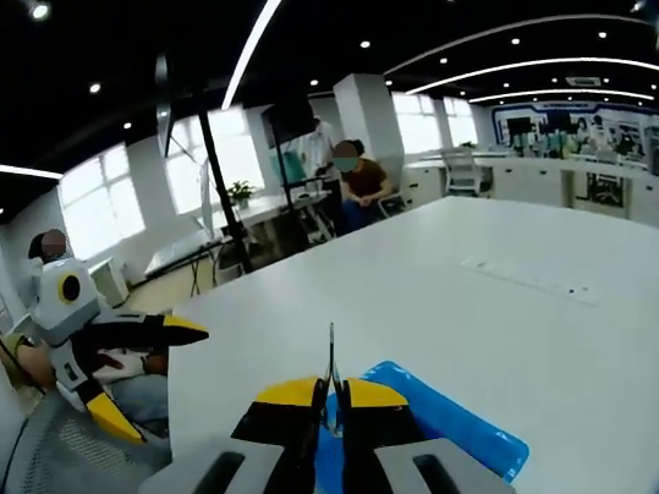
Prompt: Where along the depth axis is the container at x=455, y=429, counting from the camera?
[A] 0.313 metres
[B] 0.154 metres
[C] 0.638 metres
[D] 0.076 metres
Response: [B] 0.154 metres

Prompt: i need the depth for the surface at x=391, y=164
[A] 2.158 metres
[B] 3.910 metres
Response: [A] 2.158 metres

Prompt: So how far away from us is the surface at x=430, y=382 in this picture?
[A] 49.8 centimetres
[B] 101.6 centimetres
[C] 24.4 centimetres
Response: [C] 24.4 centimetres

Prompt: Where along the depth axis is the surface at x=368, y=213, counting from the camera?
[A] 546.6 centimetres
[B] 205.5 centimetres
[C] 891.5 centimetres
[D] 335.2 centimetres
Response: [B] 205.5 centimetres

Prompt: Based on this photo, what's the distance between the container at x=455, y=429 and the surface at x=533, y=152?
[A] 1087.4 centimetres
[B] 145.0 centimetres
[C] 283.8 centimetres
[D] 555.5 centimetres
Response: [D] 555.5 centimetres

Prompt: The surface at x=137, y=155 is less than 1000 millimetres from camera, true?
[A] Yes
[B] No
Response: [B] No

